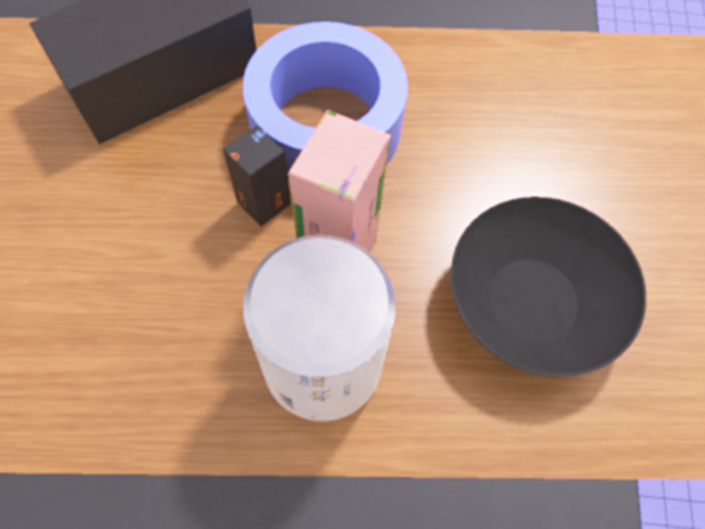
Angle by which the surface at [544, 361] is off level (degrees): 44
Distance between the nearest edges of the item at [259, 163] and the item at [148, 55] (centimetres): 9.2
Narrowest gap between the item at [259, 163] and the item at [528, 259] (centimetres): 11.8
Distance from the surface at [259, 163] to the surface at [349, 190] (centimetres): 9.5
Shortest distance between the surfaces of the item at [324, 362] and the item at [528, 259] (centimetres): 4.8
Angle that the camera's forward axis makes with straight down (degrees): 25
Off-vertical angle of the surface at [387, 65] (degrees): 90
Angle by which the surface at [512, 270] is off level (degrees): 1
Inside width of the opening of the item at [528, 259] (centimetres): 11.8
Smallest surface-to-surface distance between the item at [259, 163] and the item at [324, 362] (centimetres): 7.0
